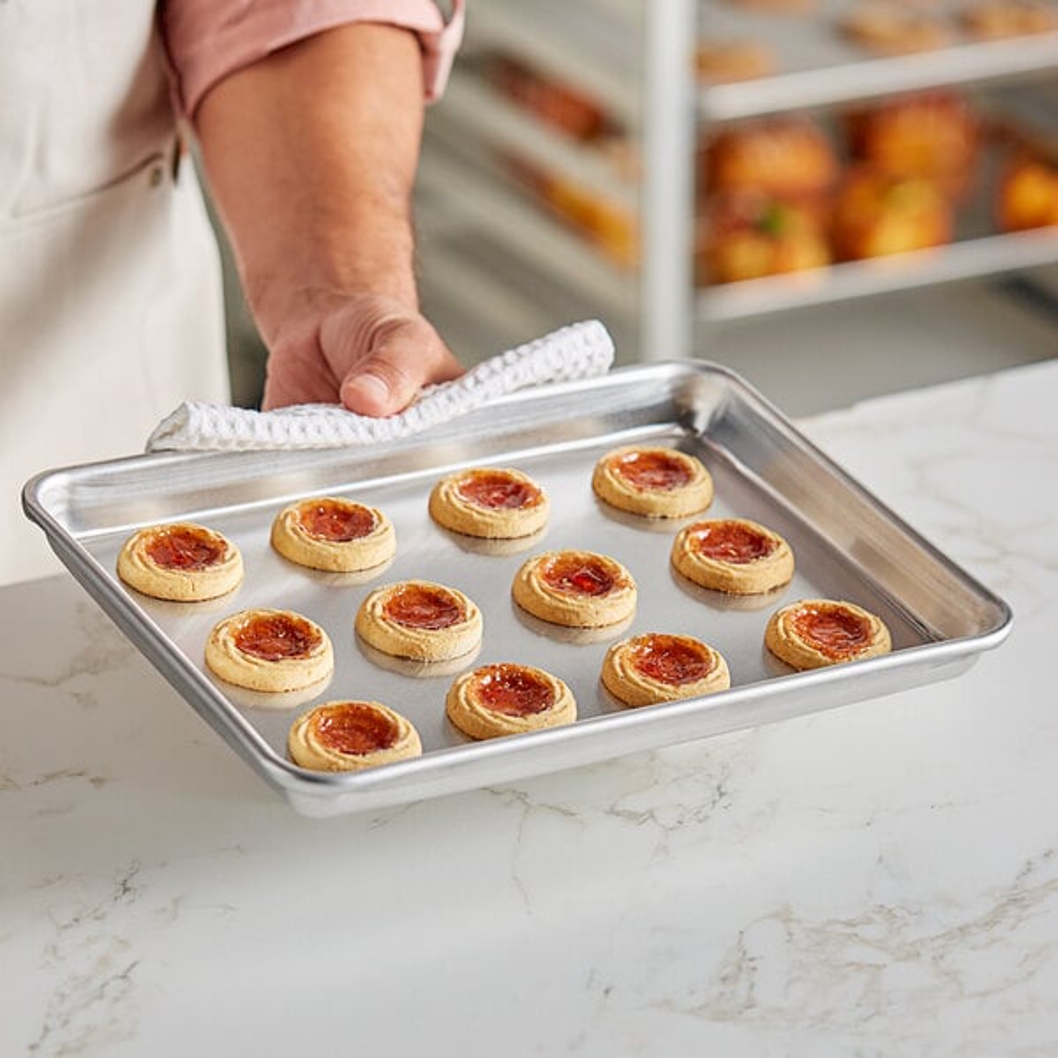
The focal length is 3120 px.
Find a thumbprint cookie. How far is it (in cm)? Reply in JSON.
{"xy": [351, 737], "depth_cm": 116.9}
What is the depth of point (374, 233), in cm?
149.7
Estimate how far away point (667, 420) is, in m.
1.43
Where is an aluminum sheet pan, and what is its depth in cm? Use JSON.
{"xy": [432, 552], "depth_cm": 132.7}
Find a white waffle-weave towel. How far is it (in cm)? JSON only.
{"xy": [415, 418], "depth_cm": 134.9}
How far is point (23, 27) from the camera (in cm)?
146.0
